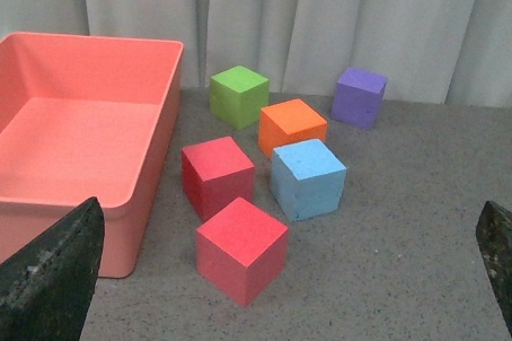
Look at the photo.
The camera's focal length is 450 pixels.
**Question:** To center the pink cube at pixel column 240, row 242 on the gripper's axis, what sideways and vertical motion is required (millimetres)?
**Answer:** 13 mm left, 207 mm down.

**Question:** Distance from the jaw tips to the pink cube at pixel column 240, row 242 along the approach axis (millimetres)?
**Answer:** 209 mm.

